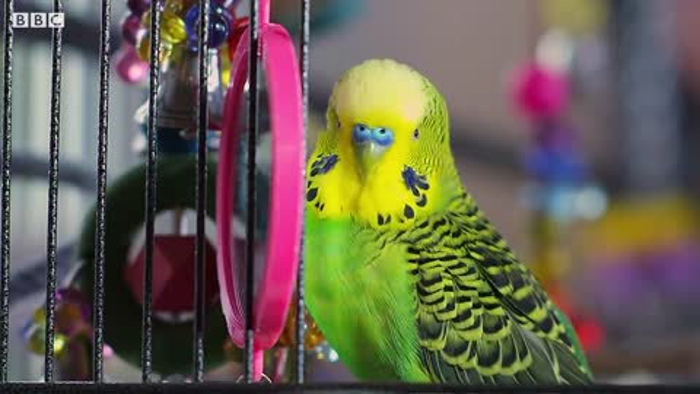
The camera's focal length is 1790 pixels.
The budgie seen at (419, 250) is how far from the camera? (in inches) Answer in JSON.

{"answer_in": 18.2}

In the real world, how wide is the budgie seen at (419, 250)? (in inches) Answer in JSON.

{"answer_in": 2.0}

